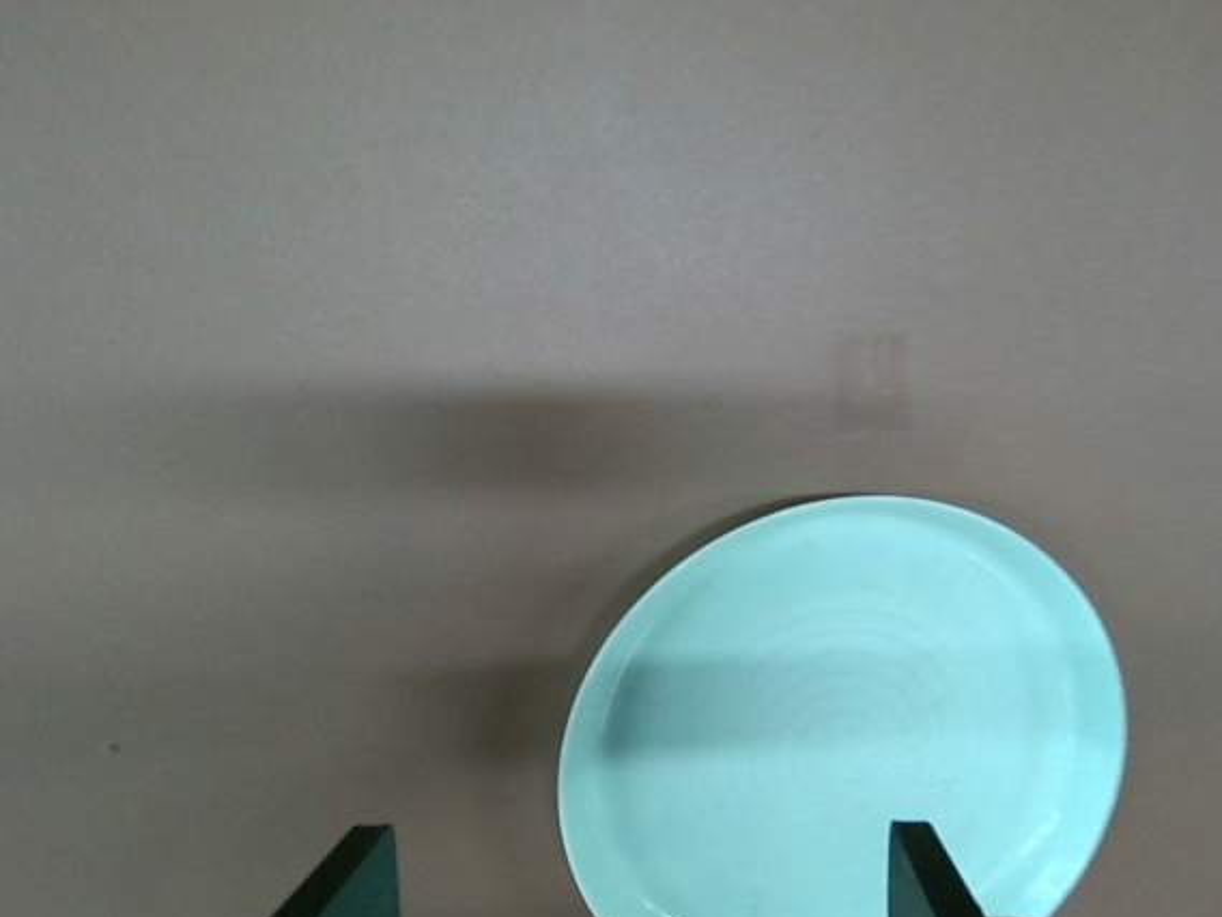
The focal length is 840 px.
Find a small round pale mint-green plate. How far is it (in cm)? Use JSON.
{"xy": [863, 661], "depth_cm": 27.3}
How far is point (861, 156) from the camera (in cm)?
23.8
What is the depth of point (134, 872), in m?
0.26
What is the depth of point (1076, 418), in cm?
26.6
